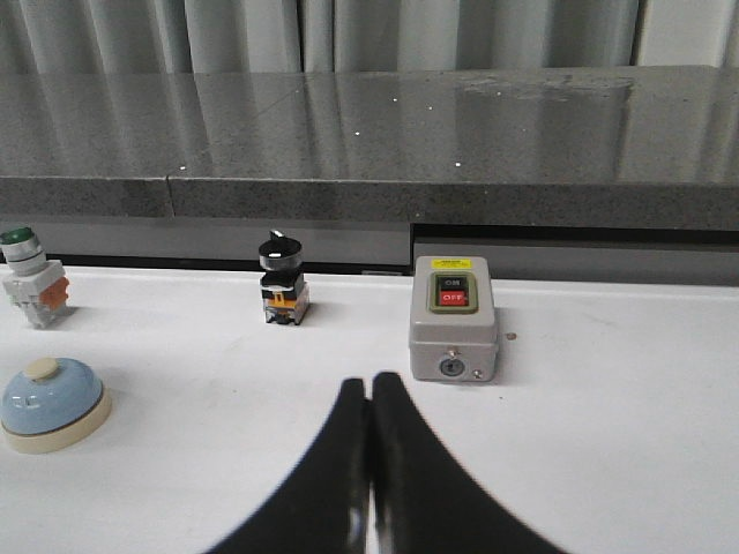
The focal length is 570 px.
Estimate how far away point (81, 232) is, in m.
0.570
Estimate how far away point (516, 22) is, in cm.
105.2
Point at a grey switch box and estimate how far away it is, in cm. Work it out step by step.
Pixel: (453, 337)
Endpoints: (410, 319), (494, 319)
Size in pixels = 494 - 410 = 84 px
Real size ≈ 5.6 cm
Depth = focal length * real size / size in pixels = 570 * 5.6 / 84 = 38.0 cm
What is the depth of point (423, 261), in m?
0.454
